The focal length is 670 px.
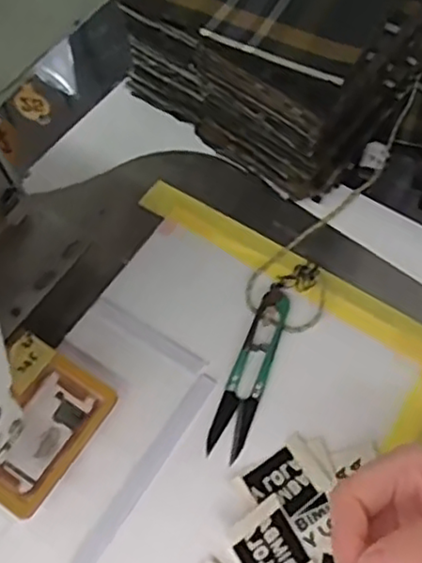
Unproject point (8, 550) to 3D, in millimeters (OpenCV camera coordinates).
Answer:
(-107, 143, 382)

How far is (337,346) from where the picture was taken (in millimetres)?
417

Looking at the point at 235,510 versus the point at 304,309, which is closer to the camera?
the point at 235,510

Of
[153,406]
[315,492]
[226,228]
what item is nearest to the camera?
[315,492]

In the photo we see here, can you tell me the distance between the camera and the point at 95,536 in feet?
1.247

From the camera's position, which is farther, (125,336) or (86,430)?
(125,336)

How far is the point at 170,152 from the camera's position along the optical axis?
1.615 feet

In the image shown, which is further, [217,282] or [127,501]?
[217,282]

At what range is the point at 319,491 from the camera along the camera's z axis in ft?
1.225

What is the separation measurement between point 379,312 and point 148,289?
0.150 metres

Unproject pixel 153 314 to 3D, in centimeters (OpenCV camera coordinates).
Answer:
(-3.7, 2.1, 44.0)

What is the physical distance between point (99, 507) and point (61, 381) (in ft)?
0.239

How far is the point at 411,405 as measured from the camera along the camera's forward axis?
39.8 cm

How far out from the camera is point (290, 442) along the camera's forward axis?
393mm

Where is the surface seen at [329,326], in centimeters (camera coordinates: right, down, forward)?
(7.4, 2.8, 42.2)

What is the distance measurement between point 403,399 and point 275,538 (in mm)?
107

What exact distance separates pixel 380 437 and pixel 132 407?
0.479 ft

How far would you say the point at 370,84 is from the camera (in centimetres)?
41.1

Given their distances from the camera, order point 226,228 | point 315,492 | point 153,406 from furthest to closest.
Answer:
point 226,228 > point 153,406 > point 315,492

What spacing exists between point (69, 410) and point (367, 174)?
25.5 cm

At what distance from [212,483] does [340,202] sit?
0.203 meters

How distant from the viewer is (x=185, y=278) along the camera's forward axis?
449mm

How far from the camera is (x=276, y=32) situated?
0.381 meters
